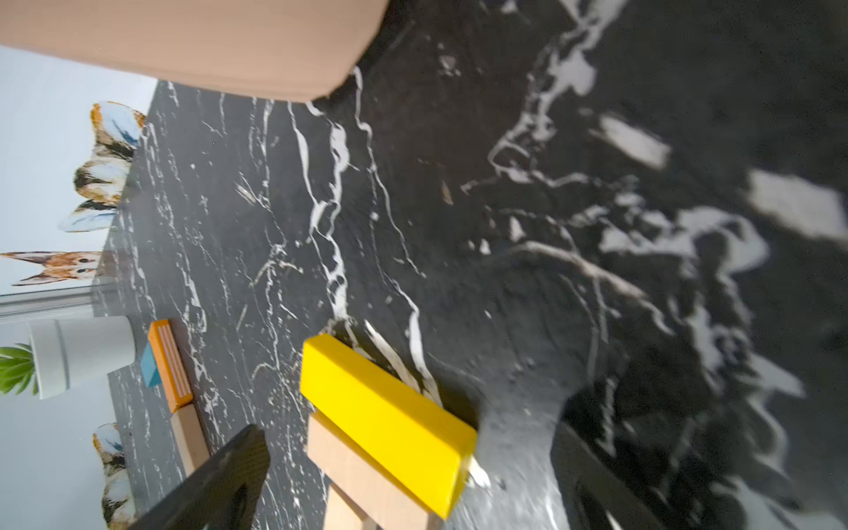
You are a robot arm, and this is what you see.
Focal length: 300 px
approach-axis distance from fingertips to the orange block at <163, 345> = 6.9 inches.
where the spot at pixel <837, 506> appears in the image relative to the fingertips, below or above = Below.
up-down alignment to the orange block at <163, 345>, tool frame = 4.5 inches down.
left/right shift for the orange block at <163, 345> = 10.1 inches left.
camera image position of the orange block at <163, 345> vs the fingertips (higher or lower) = Higher.
